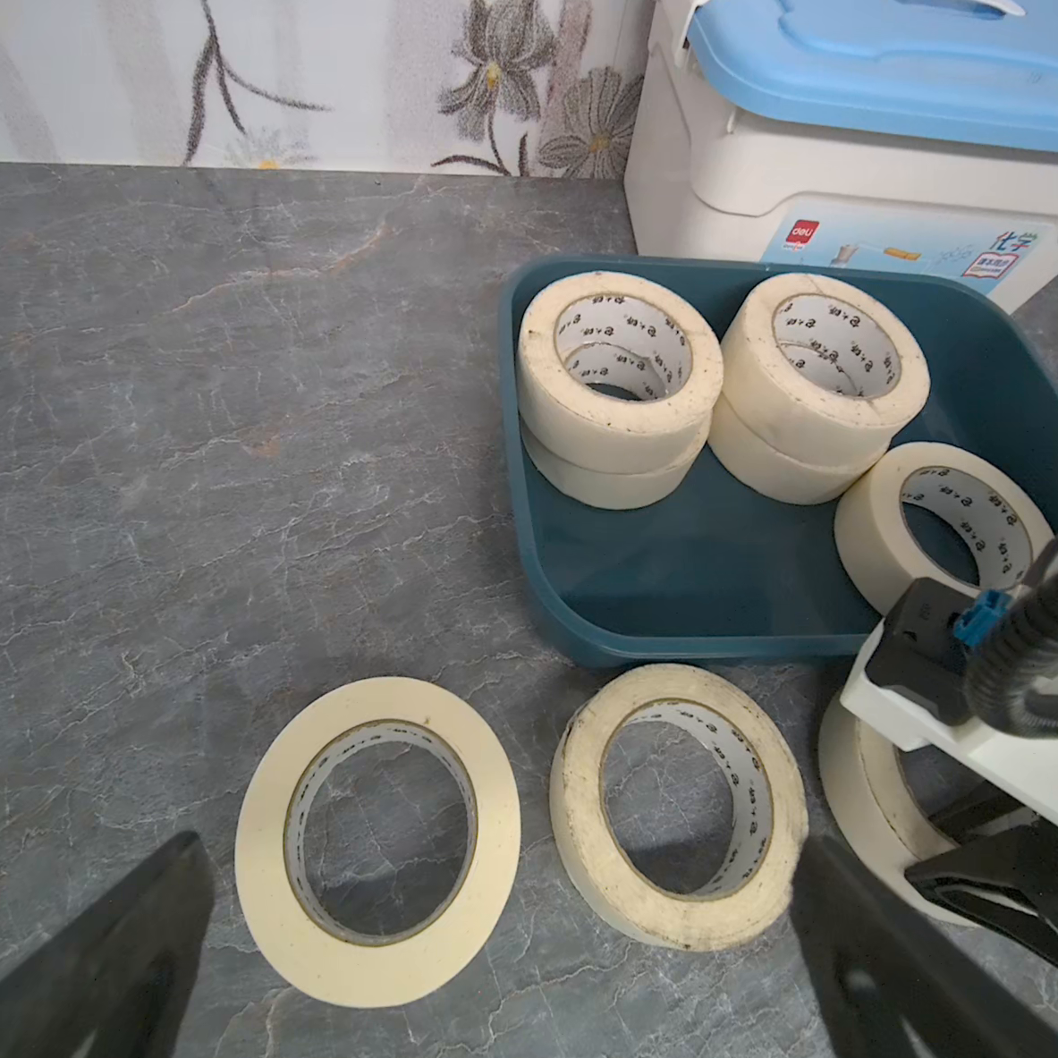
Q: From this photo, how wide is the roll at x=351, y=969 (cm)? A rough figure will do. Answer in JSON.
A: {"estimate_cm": 11}
